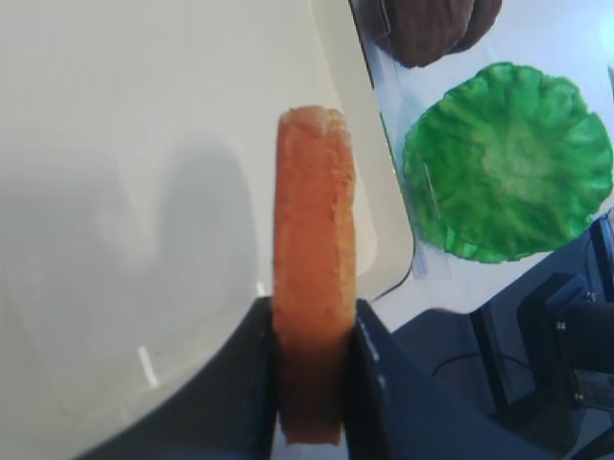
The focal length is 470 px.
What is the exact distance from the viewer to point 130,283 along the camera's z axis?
0.221m

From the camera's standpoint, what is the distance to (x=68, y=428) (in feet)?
0.656

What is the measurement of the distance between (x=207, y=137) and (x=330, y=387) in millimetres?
179

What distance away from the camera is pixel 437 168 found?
1.078 ft

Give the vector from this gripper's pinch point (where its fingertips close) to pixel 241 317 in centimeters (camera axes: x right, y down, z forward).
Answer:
(-3.7, 3.0, 13.0)

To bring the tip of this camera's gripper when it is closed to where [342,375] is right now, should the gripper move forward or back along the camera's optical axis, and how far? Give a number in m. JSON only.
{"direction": "back", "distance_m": 0.024}

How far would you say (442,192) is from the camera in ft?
1.085

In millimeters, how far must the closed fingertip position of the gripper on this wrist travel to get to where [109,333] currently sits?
132

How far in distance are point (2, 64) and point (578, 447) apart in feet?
1.764

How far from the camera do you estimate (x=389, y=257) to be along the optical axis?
0.311 m

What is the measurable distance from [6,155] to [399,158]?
24.0 cm

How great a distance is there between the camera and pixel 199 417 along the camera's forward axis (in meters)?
0.068

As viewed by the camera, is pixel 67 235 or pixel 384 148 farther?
pixel 384 148

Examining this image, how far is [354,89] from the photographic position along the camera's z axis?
0.299 meters

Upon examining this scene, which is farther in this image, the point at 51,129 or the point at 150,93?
the point at 150,93

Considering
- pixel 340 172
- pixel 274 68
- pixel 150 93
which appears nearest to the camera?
pixel 340 172

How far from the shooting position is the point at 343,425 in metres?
0.102

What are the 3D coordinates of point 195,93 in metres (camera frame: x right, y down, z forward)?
(-0.059, -0.061, 0.248)

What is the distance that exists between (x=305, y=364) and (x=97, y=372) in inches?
5.98

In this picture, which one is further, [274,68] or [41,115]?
[274,68]

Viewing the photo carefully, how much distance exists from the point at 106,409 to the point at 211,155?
0.425 ft

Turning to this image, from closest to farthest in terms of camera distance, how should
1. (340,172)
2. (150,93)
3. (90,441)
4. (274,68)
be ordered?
(340,172), (90,441), (150,93), (274,68)

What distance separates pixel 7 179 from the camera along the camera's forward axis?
7.73 inches

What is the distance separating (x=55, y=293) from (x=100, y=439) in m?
0.065

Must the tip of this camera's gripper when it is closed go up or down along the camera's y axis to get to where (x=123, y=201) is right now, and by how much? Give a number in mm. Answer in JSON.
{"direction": "up", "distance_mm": 31}

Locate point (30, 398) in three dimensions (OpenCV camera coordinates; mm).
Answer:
(-113, 77, 193)

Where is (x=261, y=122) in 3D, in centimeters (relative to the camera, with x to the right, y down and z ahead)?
(-2.7, -5.0, 27.0)
